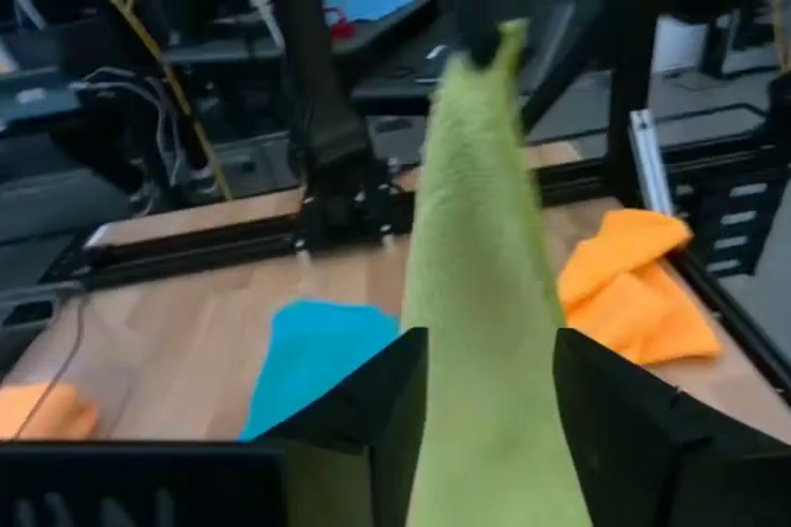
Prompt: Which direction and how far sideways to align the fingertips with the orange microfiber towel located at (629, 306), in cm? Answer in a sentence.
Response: To be in line with the orange microfiber towel located at (629, 306), the fingertips should slide 14.2 cm to the right.

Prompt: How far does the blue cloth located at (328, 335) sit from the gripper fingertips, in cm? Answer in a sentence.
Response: The distance from the fingertips to the blue cloth located at (328, 335) is 38.8 cm.

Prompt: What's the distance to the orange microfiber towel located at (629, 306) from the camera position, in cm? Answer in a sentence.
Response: The z-distance from the camera to the orange microfiber towel located at (629, 306) is 41.1 cm.

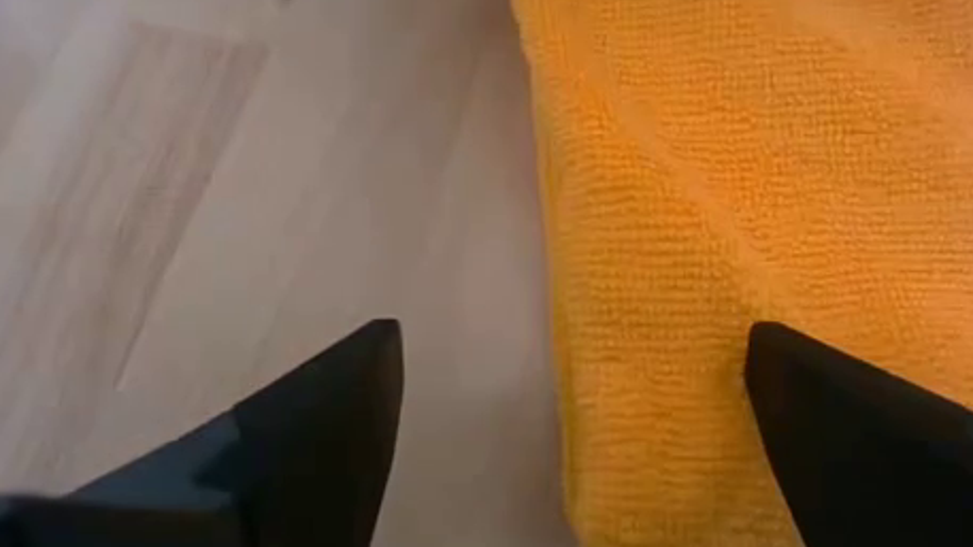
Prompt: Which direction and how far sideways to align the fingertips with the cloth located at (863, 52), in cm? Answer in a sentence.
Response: To be in line with the cloth located at (863, 52), the fingertips should slide 6.1 cm to the right.

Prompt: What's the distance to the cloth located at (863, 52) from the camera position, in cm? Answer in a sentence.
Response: The z-distance from the camera to the cloth located at (863, 52) is 14.4 cm.

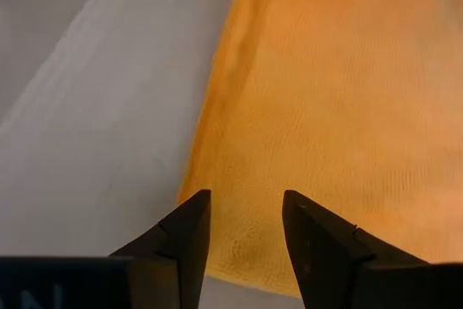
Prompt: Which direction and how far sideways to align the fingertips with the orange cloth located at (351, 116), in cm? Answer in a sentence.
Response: To be in line with the orange cloth located at (351, 116), the fingertips should slide 5.6 cm to the right.

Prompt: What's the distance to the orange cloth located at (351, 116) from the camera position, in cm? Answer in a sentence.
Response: The z-distance from the camera to the orange cloth located at (351, 116) is 14.4 cm.

